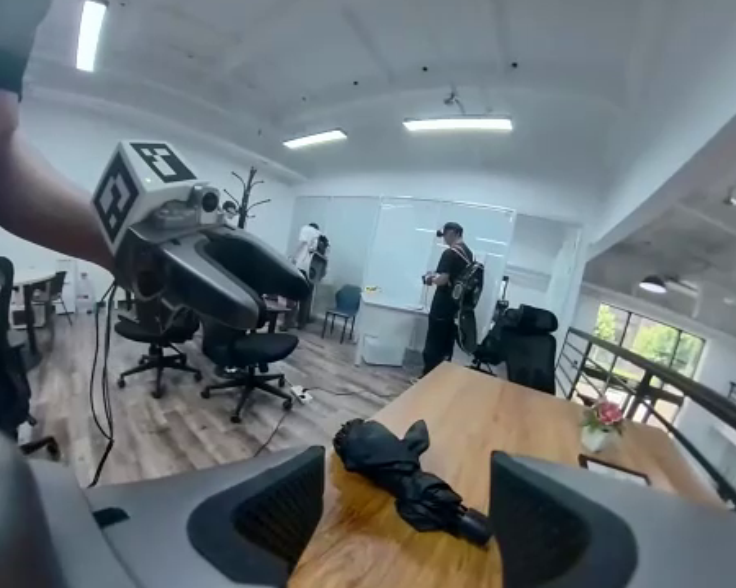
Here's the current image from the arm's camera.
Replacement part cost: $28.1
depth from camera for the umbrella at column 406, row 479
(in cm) 28 cm.
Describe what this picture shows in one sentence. A gripper's jaws are over a wooden table holding a folded black umbrella and a small vase of flowers, in a bright office with swivel chairs, a second gripper and people in the background.
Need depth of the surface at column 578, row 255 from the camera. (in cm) 254 cm.
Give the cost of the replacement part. $28.1
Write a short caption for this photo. Gripper reaching toward a black umbrella
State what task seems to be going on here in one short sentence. A gripper seems to be about to pick up the folded black umbrella from the table.
